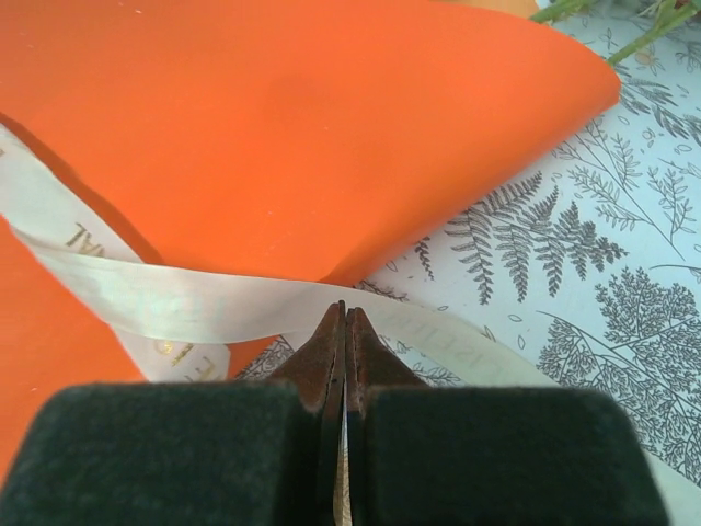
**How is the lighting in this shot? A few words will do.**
Bright, with soft shadows

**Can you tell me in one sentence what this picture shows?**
A dark gripper points at a cream ribbon with gold lettering around a bright orange paper wrap, with green stems at the top right, on a white surface printed with dark leaves and ferns.

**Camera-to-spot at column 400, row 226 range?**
189 millimetres

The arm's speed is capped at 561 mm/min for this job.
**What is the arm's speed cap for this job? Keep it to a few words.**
561 mm/min

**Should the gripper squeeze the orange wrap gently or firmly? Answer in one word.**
Gently

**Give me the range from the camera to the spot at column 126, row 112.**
203 millimetres

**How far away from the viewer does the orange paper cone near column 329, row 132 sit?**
206 millimetres

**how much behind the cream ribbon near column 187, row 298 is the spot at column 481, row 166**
51 millimetres

